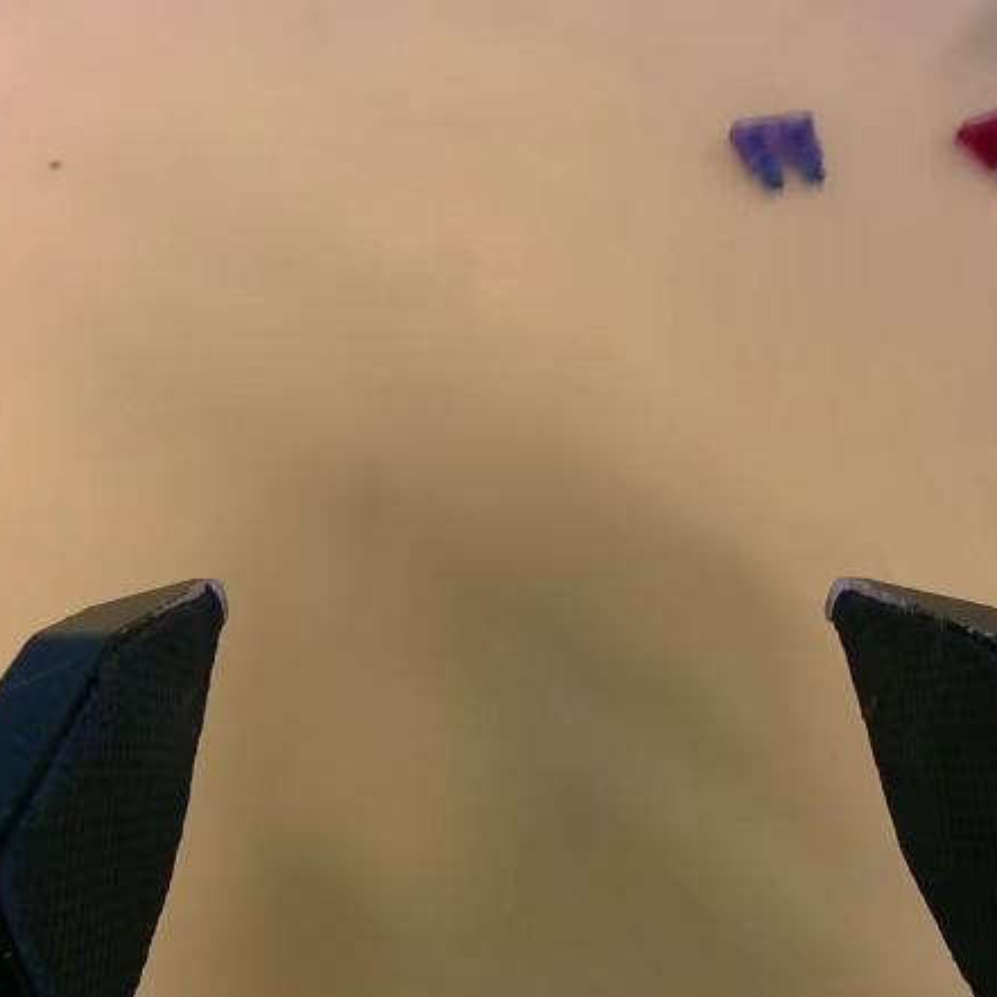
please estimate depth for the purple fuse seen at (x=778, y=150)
Depth: 20.2 centimeters.
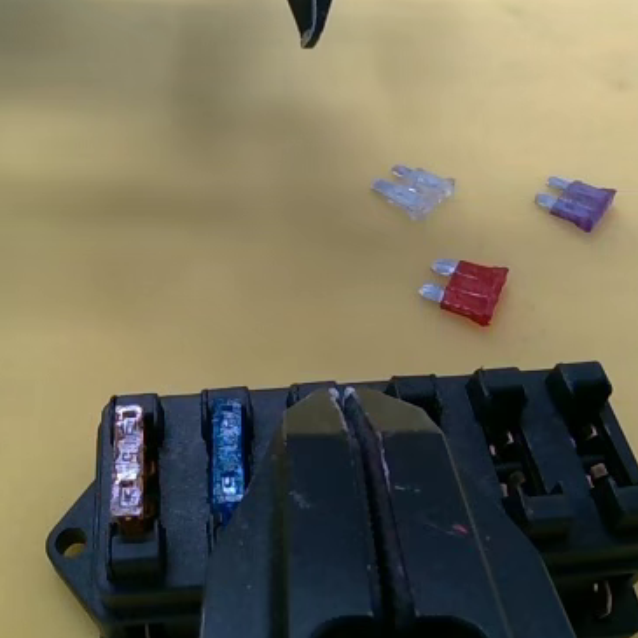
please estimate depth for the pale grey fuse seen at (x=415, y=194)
Depth: 18.5 centimeters.
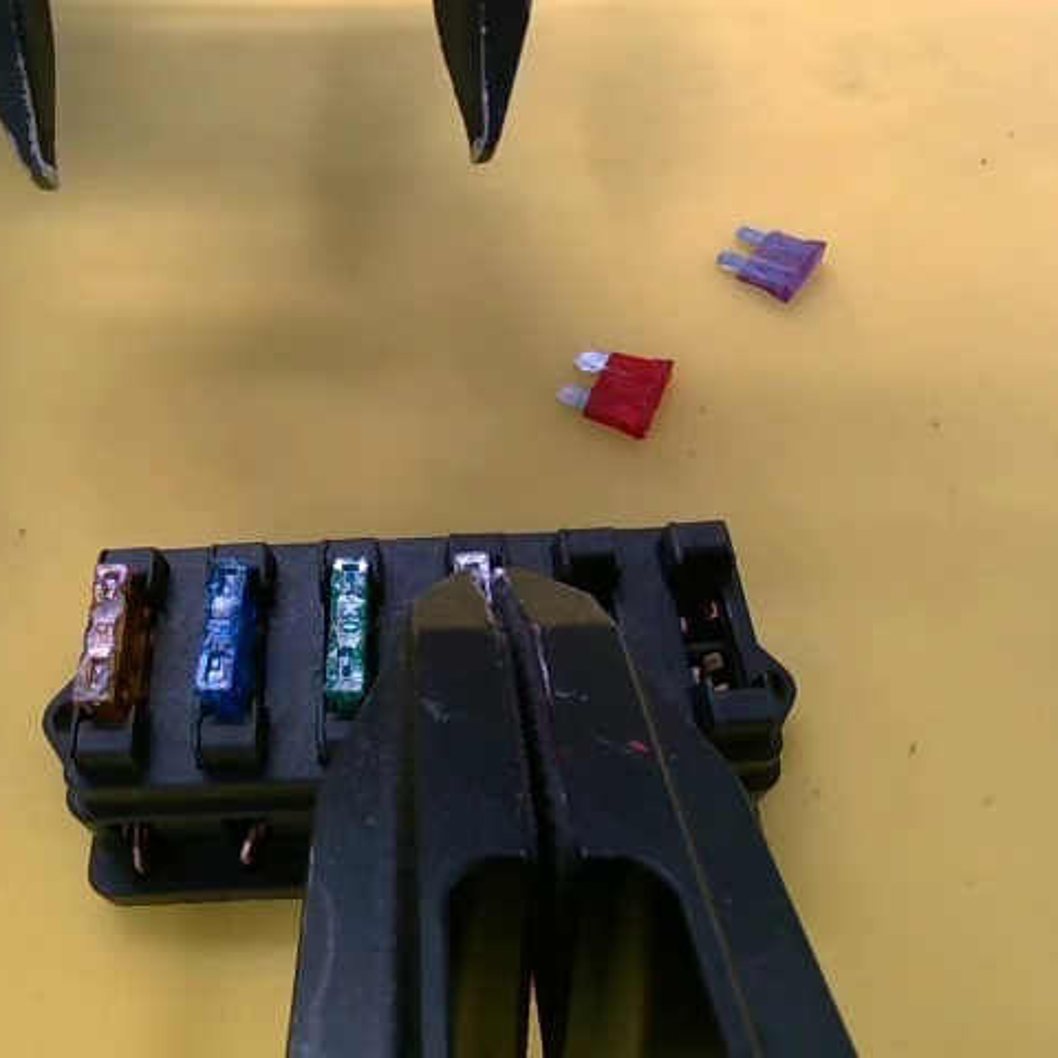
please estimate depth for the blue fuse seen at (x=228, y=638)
Depth: 10.9 centimeters.
